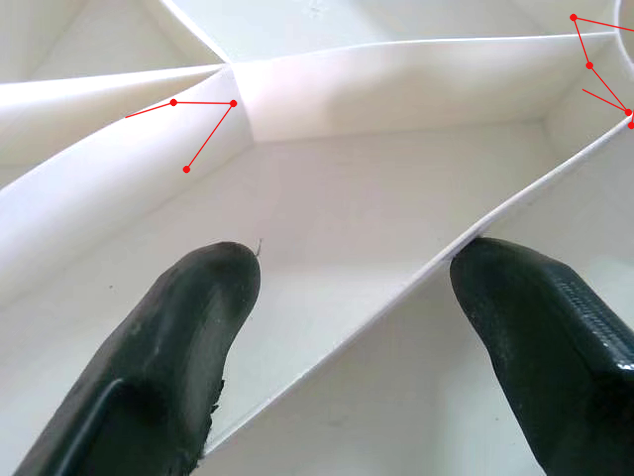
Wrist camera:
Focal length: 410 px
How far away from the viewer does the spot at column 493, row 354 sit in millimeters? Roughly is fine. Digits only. 88
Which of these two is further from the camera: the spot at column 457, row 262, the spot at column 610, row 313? spot at column 457, row 262
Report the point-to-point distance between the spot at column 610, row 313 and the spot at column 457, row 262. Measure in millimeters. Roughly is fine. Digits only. 35
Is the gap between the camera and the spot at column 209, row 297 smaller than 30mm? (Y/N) N
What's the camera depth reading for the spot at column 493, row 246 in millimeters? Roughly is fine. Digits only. 87
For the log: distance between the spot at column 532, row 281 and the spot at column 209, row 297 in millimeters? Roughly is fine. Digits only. 58
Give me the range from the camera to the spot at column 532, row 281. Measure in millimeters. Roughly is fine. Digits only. 71
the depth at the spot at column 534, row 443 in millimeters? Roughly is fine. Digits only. 71
